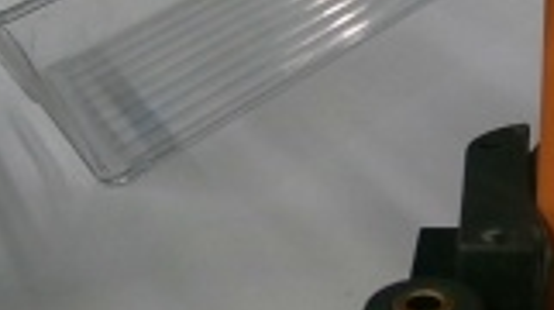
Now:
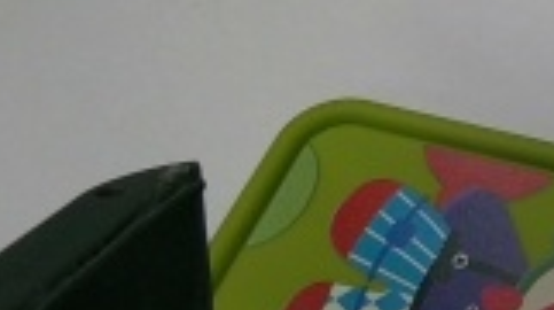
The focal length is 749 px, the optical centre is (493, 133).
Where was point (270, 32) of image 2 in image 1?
out of view
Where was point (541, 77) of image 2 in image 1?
out of view
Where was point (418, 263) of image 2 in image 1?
out of view
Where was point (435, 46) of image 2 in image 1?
out of view
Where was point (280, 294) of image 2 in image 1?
out of view
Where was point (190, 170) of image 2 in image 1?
on the gripper
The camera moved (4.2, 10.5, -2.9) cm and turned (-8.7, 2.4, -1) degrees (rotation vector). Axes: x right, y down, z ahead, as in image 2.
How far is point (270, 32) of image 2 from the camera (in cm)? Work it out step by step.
In image 1: out of view, so can't triangulate
Depth: about 19.4 cm
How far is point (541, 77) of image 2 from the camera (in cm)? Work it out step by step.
In image 1: out of view, so can't triangulate
Depth: about 17.5 cm
